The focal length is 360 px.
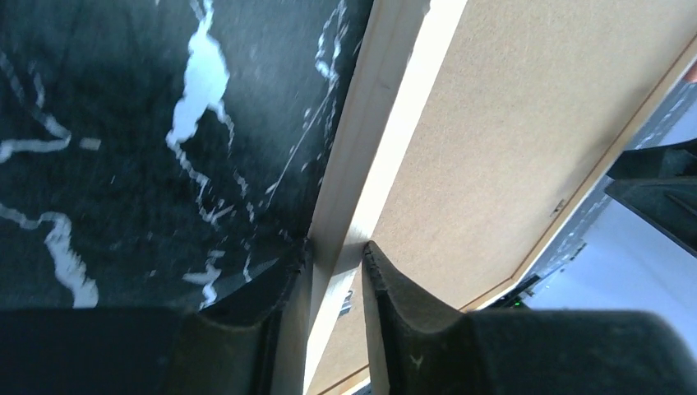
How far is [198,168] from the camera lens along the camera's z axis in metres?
0.100

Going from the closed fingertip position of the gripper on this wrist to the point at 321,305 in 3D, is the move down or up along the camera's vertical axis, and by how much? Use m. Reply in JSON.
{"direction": "down", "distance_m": 0.026}

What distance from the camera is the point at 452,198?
0.194m

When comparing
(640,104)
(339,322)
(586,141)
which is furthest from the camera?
(640,104)

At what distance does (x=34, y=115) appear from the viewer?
0.071 meters

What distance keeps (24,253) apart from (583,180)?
41.1 centimetres

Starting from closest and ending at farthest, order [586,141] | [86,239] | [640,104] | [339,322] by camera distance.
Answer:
[86,239]
[339,322]
[586,141]
[640,104]

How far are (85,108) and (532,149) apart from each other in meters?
0.225

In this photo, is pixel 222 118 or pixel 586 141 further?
pixel 586 141

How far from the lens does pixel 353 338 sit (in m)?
0.231

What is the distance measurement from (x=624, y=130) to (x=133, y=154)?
38.9 cm

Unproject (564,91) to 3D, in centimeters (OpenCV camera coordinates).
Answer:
(12.4, -6.1, 19.7)

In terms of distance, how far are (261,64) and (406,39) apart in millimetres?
40

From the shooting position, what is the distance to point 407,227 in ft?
0.599

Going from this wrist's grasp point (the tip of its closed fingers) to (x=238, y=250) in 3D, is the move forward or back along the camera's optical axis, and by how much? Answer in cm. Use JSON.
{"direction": "back", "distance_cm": 1.9}

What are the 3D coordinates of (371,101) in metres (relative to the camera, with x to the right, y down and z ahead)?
(0.009, -0.031, 0.111)

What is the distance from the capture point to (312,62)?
0.101 metres

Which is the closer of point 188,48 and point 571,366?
point 571,366

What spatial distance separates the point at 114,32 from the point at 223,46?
2.3cm

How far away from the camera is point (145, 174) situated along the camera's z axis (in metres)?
0.092

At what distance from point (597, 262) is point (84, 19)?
89.8cm

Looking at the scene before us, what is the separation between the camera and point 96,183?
8.6 cm

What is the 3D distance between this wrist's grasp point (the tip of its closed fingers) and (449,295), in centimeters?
19.2

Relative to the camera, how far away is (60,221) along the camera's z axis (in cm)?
8.6

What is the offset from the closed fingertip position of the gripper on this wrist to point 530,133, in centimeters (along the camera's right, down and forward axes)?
(11.1, -5.6, 5.4)

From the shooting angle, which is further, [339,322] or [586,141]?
[586,141]

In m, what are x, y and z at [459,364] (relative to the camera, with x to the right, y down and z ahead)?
(0.011, 0.015, 0.033)
